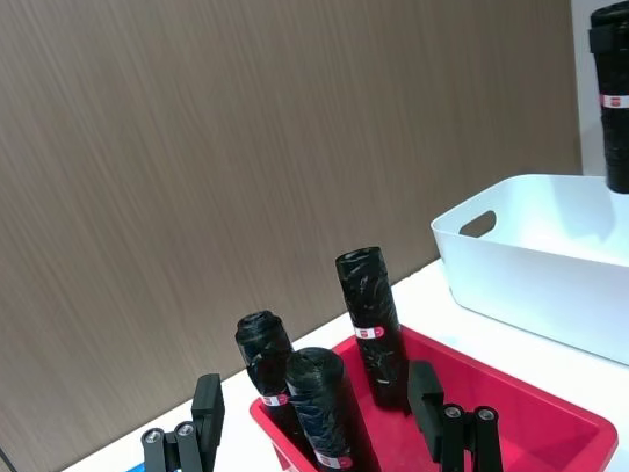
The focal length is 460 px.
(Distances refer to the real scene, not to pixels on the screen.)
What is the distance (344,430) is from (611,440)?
171 millimetres

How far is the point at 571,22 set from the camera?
30.84 inches

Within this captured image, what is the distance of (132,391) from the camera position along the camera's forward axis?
539 mm

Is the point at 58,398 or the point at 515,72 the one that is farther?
the point at 515,72

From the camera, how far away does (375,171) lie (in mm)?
653

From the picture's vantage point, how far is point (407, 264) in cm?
71.5

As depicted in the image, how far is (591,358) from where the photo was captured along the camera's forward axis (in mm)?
461

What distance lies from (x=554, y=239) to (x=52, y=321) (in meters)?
0.647

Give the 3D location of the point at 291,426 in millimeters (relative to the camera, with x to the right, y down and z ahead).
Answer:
(-20, 165, 397)

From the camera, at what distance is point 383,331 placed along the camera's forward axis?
439 millimetres

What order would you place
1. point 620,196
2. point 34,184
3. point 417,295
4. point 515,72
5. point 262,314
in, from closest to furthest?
point 262,314
point 34,184
point 620,196
point 417,295
point 515,72

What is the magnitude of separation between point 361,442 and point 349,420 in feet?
0.075

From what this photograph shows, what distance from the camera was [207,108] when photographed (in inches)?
20.79

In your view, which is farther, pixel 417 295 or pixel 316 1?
pixel 417 295

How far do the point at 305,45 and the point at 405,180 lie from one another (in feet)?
0.788

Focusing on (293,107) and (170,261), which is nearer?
(170,261)

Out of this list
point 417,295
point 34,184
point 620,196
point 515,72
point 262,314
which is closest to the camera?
point 262,314

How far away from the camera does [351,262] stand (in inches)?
16.87

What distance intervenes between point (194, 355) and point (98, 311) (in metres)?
0.130

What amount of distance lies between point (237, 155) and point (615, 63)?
383 mm

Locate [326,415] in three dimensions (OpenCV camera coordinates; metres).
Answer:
(0.008, 0.116, 0.296)

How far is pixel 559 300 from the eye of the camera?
0.459m

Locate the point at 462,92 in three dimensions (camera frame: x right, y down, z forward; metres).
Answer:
(0.224, -0.219, 0.699)
